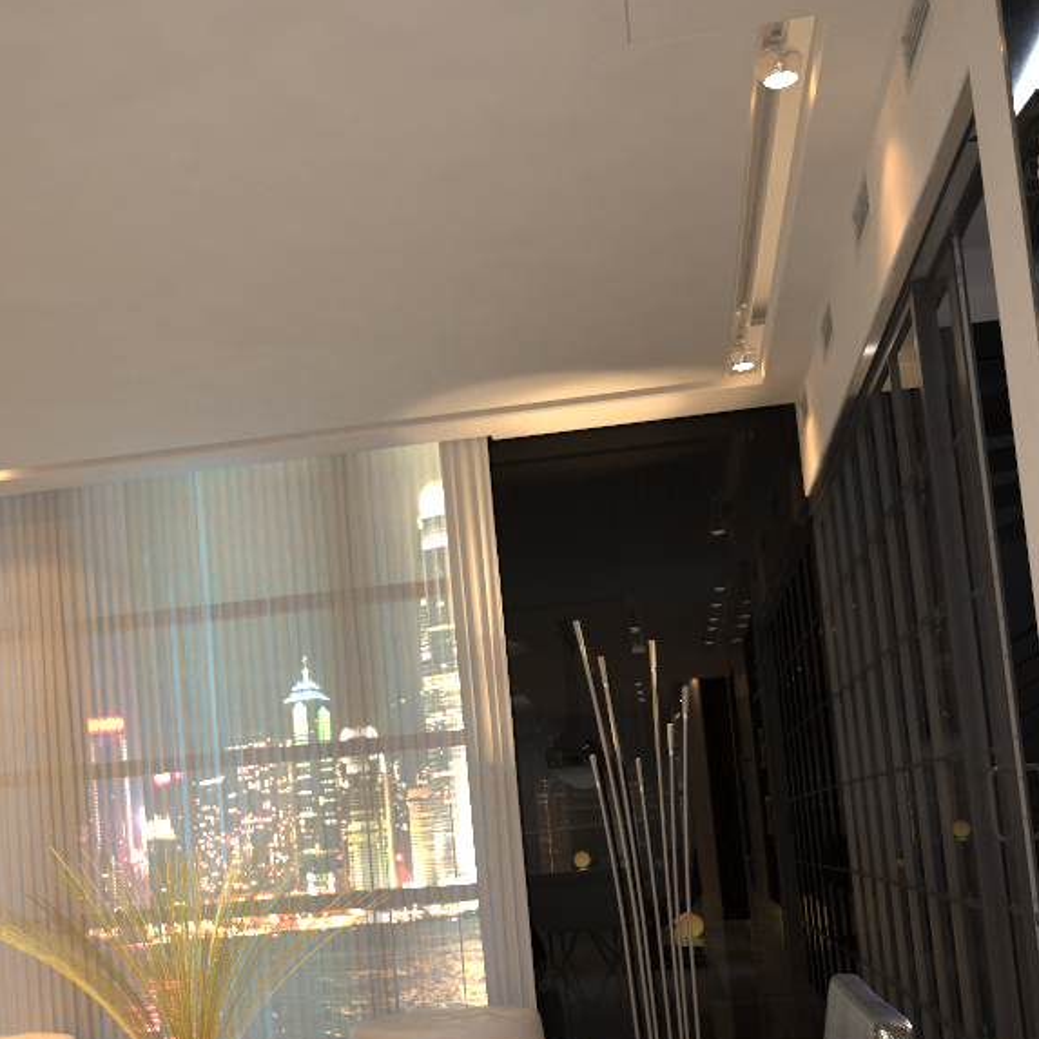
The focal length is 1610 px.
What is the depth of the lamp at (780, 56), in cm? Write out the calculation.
Edge pixels: (766, 39), (799, 79)
Physical span ≈ 11.9 cm
Span in pixels = √((799 - 766)² + (79 - 39)²) = 52 px
Distance from the camera = focal length · physical span / span in pixels = 1610 · 11.9 / 52 = 368.4 cm
